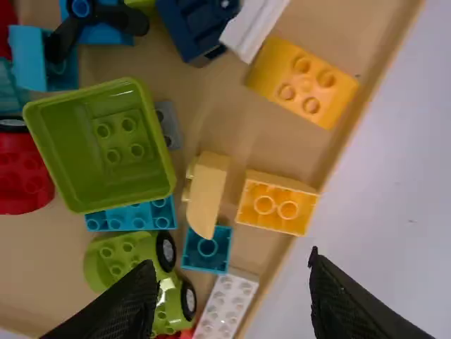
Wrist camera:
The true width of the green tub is 65 millimetres.
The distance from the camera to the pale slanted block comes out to 165 millimetres.
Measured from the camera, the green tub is 166 millimetres away.
